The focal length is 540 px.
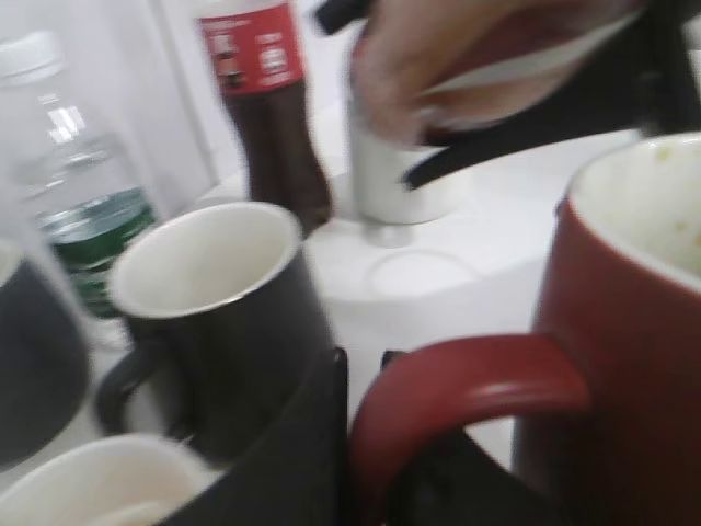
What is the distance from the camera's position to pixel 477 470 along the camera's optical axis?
7.3 cm

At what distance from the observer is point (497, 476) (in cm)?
7.2

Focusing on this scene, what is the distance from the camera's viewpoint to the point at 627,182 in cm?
9.7

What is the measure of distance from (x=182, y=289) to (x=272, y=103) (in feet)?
0.434

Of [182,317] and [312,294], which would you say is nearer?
[182,317]

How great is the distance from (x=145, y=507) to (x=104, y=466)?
0.020 metres

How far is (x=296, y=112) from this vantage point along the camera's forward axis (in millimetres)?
340

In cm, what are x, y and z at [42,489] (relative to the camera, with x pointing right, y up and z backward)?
(-9.0, -7.1, -15.8)

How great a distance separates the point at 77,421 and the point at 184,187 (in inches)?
8.73

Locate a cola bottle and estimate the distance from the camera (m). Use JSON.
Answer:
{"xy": [265, 110], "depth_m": 0.328}

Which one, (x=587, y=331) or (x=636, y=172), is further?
(x=636, y=172)

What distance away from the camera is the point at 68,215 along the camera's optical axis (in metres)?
0.274

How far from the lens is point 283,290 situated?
0.710 feet

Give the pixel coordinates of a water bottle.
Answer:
(69, 176)

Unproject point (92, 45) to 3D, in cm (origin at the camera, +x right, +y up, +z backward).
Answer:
(-17.3, 13.3, -36.4)

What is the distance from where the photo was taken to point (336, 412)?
0.090 metres

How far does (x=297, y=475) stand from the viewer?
0.236ft

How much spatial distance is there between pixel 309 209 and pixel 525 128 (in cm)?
23.3
